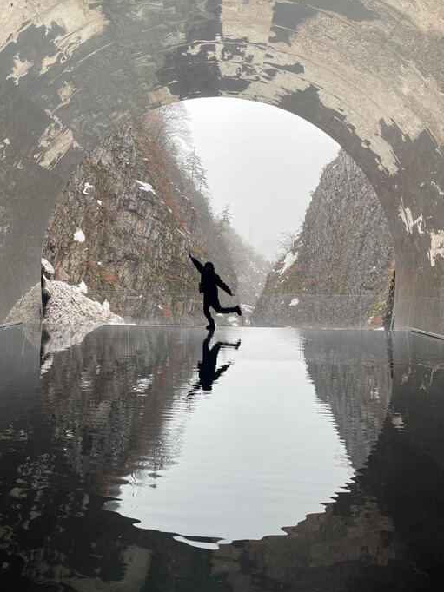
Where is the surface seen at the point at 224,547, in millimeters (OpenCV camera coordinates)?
(10, 1026, 3189)

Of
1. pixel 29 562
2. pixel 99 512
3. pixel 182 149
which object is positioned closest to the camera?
pixel 29 562

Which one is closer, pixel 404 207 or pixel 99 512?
pixel 99 512

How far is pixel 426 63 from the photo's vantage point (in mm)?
11024

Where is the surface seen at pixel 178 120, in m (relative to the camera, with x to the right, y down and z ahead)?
(-3.51, -14.20, 63.14)

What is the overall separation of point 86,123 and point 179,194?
34.5 meters

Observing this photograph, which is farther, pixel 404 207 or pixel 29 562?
pixel 404 207

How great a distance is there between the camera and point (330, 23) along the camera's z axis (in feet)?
39.6

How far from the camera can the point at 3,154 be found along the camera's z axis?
1402cm

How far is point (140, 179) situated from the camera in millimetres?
42724

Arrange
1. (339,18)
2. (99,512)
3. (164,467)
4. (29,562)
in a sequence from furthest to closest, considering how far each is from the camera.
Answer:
(339,18) > (164,467) > (99,512) > (29,562)

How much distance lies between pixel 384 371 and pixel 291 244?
56.7 m

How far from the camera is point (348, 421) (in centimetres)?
626

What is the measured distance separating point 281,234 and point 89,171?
132 feet

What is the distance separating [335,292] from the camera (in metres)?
54.0

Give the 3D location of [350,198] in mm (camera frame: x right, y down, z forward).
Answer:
(8770, -6671, 53595)

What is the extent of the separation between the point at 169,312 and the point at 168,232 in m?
16.3

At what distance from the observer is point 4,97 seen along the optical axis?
12.4 metres

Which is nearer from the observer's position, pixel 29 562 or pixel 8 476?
pixel 29 562

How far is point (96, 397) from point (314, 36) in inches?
318

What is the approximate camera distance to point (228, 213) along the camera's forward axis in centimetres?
7892

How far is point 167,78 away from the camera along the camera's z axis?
53.1ft

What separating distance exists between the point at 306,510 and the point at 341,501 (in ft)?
0.86
